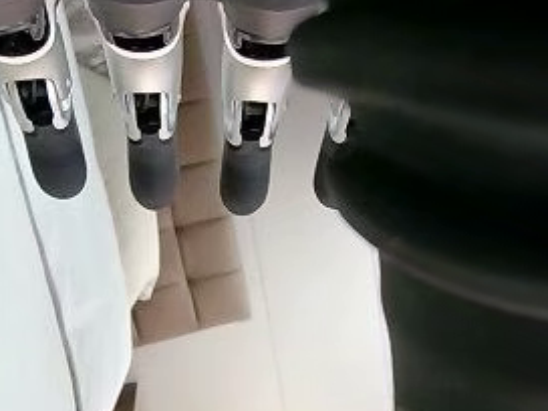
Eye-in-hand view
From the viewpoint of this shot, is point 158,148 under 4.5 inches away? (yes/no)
No
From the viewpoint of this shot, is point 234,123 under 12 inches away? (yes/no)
Yes
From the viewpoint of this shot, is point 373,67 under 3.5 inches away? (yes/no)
Yes
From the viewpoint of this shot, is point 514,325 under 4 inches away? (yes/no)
Yes
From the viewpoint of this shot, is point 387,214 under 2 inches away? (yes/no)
No
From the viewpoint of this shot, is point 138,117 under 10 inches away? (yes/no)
Yes
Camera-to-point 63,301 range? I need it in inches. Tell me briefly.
From where the picture was taken, point 63,301 is about 32.7 inches away.
